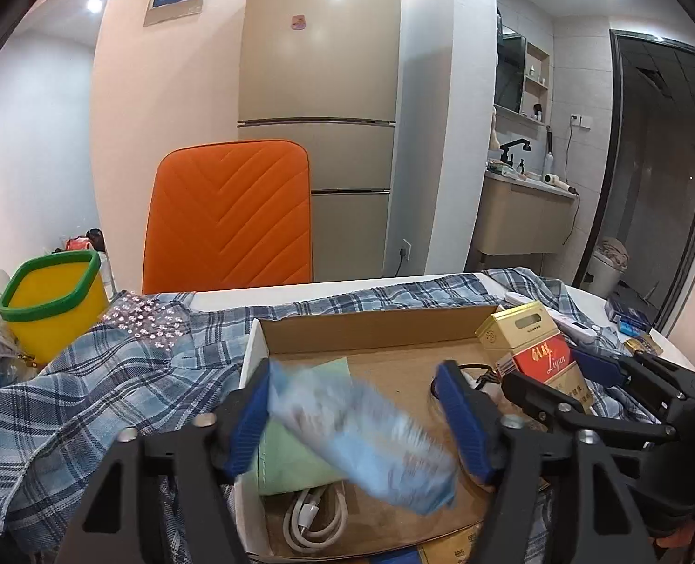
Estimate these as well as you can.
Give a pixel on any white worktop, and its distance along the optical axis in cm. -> 264,295, 34 cm
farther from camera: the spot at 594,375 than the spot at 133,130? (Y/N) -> N
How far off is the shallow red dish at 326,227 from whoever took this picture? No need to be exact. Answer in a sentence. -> I don't see any shallow red dish in this image.
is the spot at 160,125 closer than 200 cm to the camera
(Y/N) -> Y
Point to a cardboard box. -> 380,325
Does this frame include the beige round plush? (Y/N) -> N
